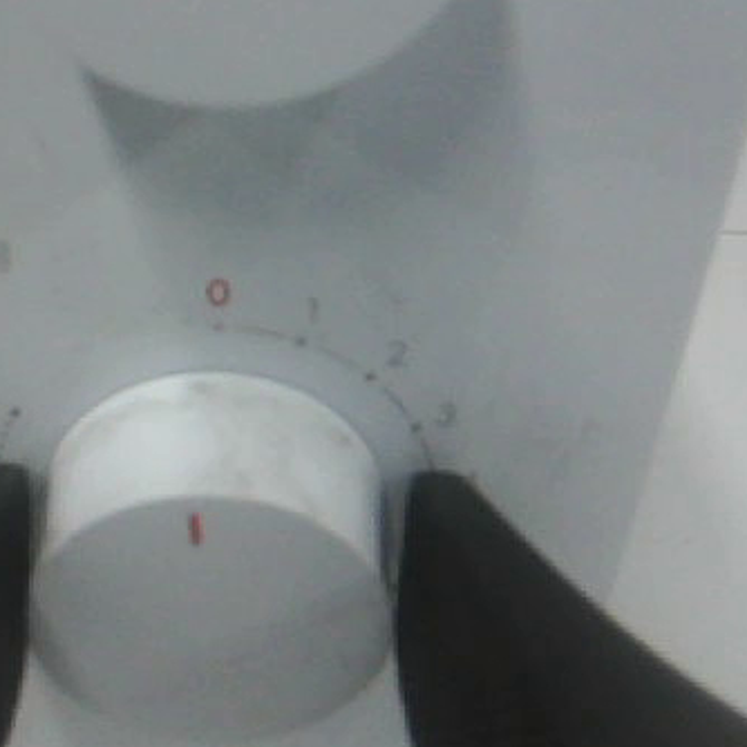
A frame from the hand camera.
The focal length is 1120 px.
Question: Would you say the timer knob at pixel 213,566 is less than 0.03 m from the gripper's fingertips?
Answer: Yes

